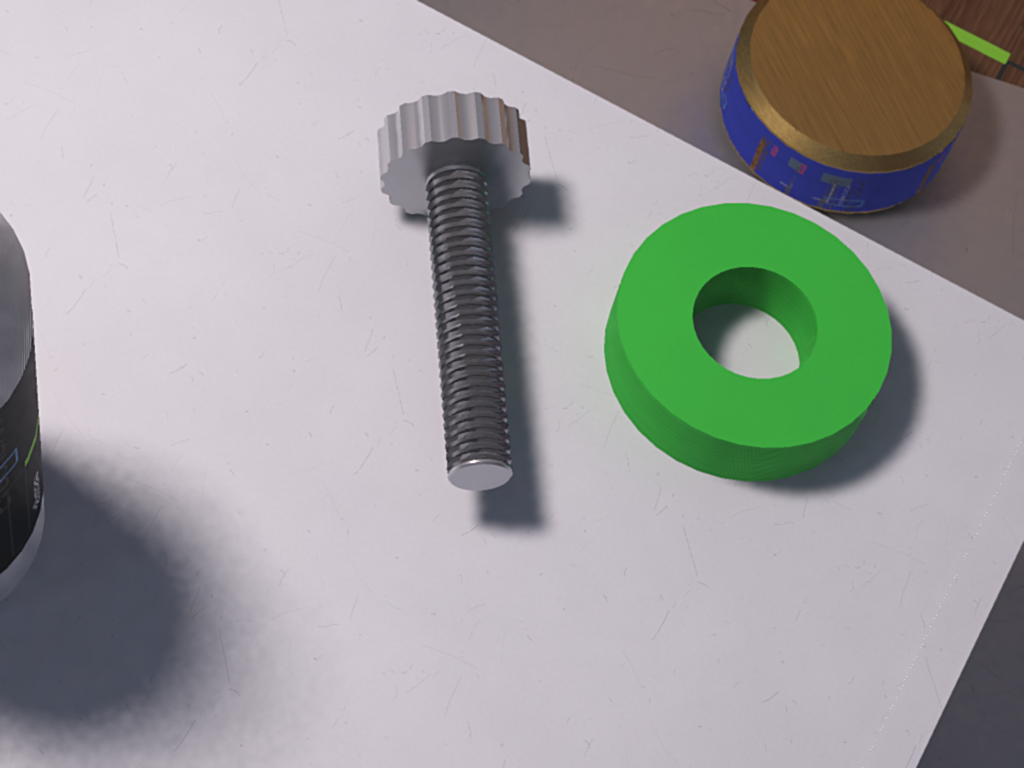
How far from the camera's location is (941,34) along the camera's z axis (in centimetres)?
86.2

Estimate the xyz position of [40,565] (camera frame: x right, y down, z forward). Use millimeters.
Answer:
(-110, 43, 571)

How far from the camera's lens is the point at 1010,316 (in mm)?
642

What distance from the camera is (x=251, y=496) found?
58.7 centimetres

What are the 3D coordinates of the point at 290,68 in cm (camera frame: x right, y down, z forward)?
(-5.9, -8.4, 64.7)

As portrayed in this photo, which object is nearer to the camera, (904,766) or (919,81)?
(904,766)

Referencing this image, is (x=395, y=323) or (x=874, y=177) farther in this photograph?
(x=874, y=177)

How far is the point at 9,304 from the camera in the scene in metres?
0.477

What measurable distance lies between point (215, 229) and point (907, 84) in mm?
319

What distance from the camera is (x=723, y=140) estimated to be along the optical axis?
0.870m

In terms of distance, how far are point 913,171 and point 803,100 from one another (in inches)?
1.79

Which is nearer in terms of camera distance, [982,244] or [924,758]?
[924,758]

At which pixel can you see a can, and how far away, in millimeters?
[845,99], 842 millimeters

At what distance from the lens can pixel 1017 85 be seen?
901 millimetres

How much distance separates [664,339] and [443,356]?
5.6 centimetres

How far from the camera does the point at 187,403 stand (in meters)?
0.596

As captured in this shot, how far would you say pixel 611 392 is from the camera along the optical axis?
615 mm

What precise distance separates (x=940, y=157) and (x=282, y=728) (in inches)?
15.22
